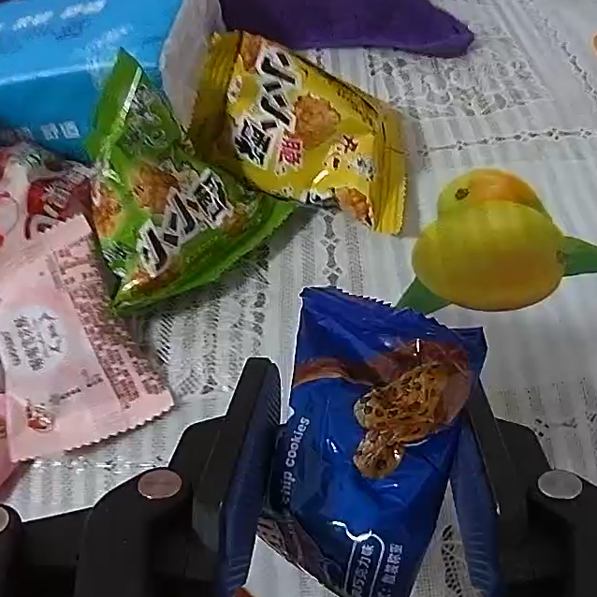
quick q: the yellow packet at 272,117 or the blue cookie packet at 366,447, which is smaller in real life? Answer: blue cookie packet
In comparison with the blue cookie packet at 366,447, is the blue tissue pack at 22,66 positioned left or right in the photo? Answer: left
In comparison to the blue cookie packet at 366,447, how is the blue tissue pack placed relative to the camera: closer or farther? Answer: farther
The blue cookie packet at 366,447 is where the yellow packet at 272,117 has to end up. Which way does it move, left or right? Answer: right
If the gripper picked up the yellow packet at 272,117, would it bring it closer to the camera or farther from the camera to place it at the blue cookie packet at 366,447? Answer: closer
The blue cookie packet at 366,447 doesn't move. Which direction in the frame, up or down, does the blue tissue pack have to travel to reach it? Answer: down
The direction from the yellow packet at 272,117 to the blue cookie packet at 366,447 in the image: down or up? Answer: down
